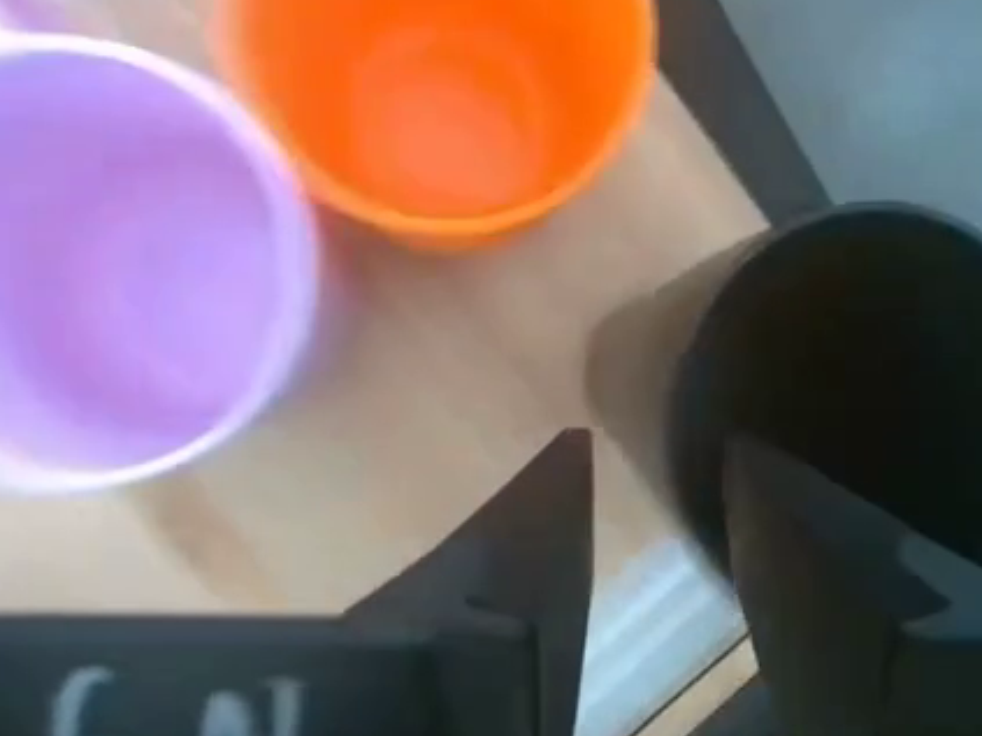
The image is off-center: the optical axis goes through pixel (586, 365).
How far is the lilac handled mug from the closed-fingertip point along each camera axis (x right, y down, z forward)? Report x, y, z in centimetres, measured from the fingertips.
(-14.2, -4.7, 8.4)

Where is the cup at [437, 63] located with respect to the camera? Answer as x, y, z in centimetres, with axes x right, y down, z forward.
(-4.5, -9.0, 22.3)

